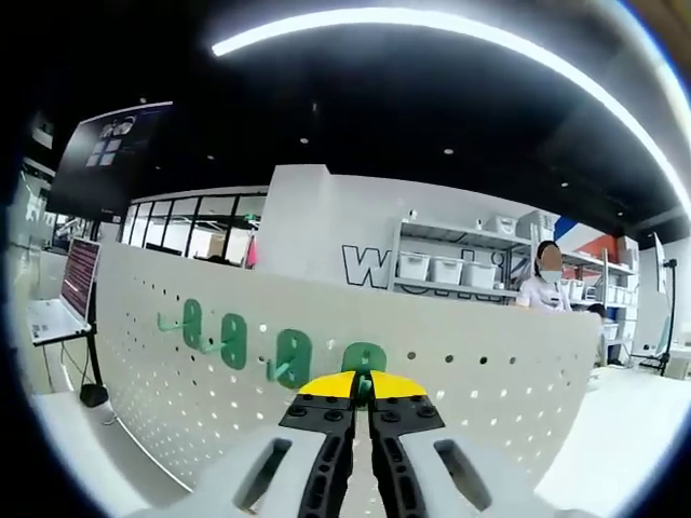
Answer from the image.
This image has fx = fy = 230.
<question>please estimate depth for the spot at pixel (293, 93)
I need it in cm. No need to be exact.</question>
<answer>162</answer>
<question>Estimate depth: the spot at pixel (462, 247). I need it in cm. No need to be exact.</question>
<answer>262</answer>
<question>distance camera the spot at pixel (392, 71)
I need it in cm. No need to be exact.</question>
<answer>131</answer>
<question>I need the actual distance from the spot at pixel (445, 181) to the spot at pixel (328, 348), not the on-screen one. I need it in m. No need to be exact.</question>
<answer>3.00</answer>
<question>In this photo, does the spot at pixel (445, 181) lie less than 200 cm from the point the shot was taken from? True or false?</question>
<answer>false</answer>
